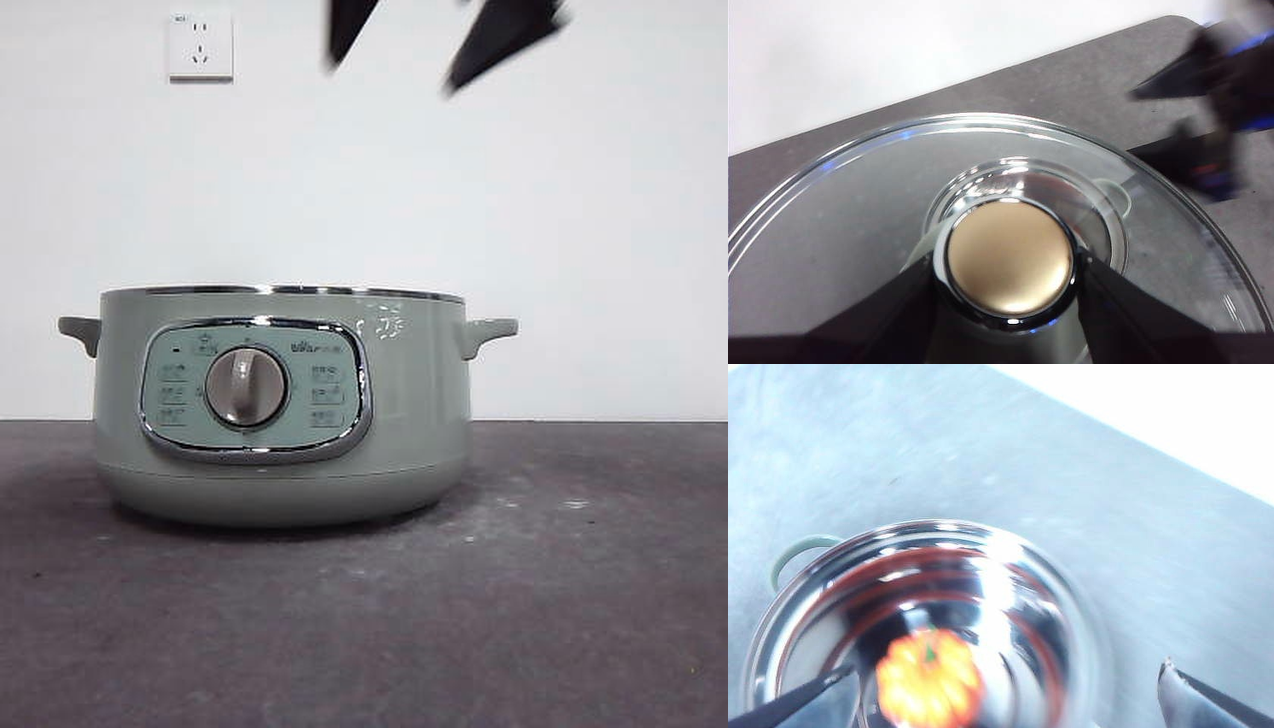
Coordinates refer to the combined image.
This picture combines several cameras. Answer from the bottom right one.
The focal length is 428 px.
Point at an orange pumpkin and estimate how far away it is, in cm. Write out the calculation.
Pixel: (930, 683)
Edge pixels: (887, 652), (976, 715)
Span in the image = sqrt((976 - 887)^2 + (715 - 652)^2) = 109 px
True span: about 8.0 cm
Depth = focal length * true span / span in the image = 428 * 8.0 / 109 = 31.4 cm
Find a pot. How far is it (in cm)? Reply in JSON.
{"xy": [1016, 603], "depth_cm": 35.6}
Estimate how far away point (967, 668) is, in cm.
31.4
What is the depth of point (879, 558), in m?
0.333
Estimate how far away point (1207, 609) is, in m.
0.471
